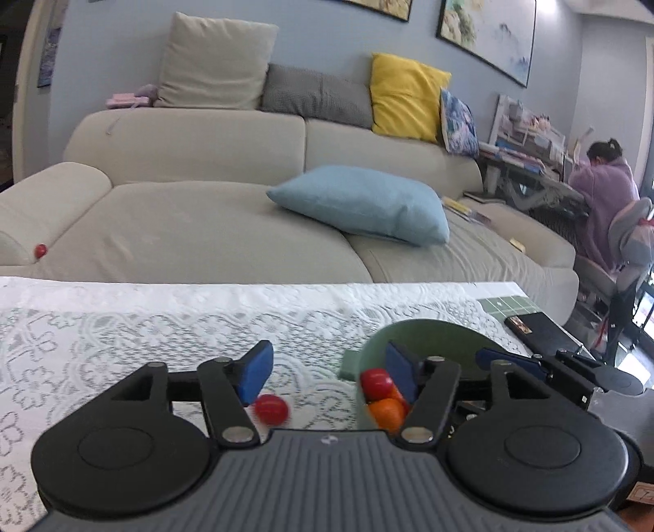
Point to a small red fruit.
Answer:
[41, 250]

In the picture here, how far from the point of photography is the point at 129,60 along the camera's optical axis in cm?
83.9

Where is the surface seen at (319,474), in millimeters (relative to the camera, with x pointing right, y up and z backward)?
(-2, -38, -49)

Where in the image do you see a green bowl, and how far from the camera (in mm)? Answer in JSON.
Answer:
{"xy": [433, 340], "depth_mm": 329}

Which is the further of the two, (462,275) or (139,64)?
(139,64)

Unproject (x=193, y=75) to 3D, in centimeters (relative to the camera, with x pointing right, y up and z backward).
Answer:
(-52.3, 76.6, -91.3)

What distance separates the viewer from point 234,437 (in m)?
0.059

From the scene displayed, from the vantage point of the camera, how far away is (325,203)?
2.335 feet

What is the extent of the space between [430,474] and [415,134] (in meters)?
1.459

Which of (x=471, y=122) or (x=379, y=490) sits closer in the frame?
(x=379, y=490)

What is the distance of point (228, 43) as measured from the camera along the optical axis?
2.939 feet

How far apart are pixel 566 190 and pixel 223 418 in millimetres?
1517

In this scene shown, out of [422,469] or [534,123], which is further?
[534,123]

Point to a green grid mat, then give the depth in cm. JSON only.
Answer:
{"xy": [507, 307], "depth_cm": 57.1}

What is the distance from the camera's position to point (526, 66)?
132.8 centimetres

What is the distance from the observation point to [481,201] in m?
1.326

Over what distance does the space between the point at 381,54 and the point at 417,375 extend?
1496 mm

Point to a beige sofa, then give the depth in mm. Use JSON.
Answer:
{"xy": [204, 229], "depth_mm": 600}

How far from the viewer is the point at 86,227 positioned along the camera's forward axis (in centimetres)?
52.9

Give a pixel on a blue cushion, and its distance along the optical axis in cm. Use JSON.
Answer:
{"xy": [364, 205], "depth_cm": 70.3}

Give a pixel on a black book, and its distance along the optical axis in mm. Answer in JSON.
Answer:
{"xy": [540, 332], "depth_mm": 475}

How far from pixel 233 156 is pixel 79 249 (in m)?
0.698

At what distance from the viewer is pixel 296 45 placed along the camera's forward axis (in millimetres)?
1056
